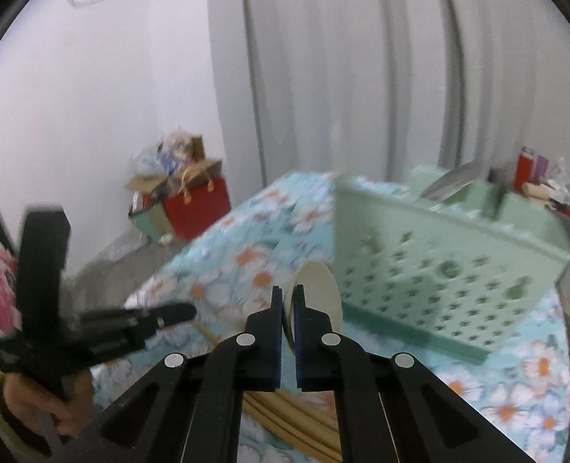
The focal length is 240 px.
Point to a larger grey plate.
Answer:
(452, 182)

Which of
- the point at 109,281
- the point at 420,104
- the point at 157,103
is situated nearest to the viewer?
the point at 420,104

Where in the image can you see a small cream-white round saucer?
(319, 294)

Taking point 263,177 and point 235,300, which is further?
point 263,177

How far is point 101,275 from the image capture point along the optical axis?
3.521 ft

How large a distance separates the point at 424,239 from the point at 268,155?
4.628ft

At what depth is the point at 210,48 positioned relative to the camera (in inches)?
34.04

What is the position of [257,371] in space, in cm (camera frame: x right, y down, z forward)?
(-0.9, 4.4, 6.4)

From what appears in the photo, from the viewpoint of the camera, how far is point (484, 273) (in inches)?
4.31

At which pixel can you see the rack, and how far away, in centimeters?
[448,268], 12.8 centimeters

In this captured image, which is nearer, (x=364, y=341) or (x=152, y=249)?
(x=364, y=341)

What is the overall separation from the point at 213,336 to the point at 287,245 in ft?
0.45

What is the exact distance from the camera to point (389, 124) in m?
0.92

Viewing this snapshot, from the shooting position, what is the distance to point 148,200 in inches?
46.09

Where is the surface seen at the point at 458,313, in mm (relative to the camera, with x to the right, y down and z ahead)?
(135, 63, 137)

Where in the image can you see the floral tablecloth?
(521,390)

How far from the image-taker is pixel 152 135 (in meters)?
1.37

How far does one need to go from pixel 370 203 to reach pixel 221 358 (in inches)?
4.76

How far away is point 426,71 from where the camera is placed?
644 millimetres

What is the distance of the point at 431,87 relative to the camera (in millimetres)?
676

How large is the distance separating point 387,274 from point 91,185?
1.67 metres
